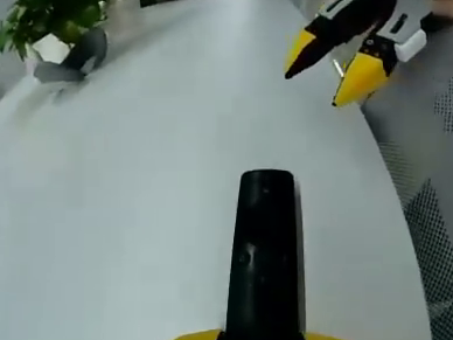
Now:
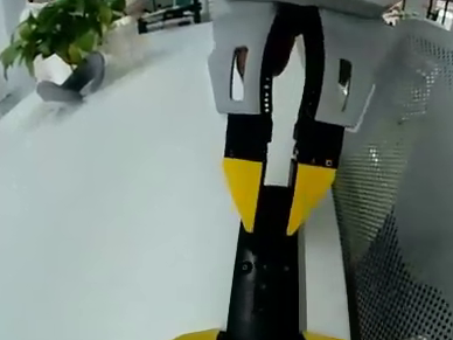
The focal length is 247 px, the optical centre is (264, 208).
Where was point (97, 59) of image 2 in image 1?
[98, 34]
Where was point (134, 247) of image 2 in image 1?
[201, 236]
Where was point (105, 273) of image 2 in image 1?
[170, 271]
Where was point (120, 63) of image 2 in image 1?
[123, 39]
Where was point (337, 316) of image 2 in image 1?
[410, 285]
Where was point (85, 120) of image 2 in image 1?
[95, 100]
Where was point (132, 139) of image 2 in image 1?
[161, 117]
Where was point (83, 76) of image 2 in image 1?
[83, 54]
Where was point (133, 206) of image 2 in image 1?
[186, 190]
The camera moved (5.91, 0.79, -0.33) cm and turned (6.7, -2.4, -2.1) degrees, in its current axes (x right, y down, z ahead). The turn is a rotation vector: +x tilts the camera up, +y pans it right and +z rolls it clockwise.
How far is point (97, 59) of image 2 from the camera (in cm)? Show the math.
In image 1: (98, 34)
Lens distortion: too large to triangulate
Depth ≈ 37.1 cm
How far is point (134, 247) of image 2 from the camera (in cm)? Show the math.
In image 1: (201, 236)
Lens distortion: too large to triangulate
Depth ≈ 16.3 cm
